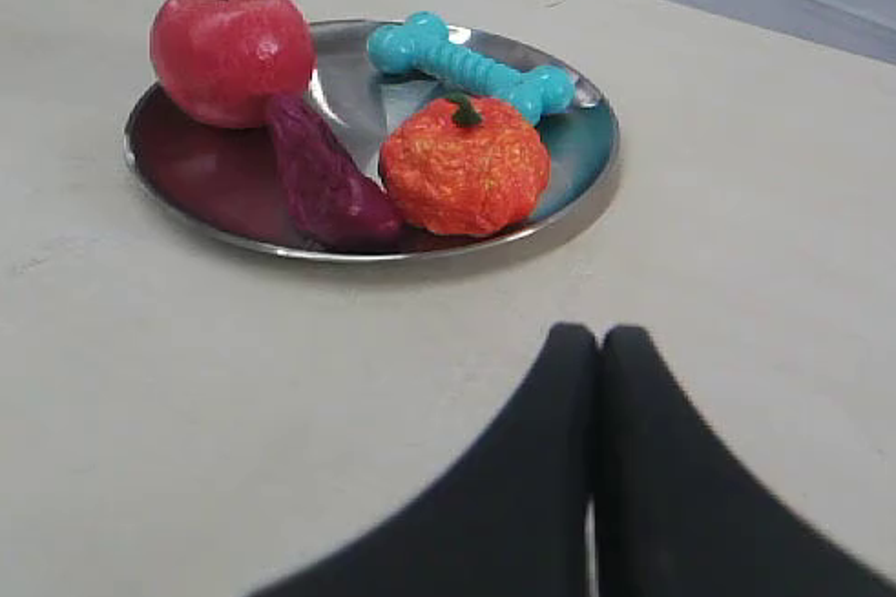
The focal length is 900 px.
If the camera panned left, would the red apple @ (229,44)'s distance from the centre of the view grow?
(A) yes (B) no
=> B
Which half of the photo should I crop off to remove the red apple @ (229,44), right or left?
(A) right (B) left
=> B
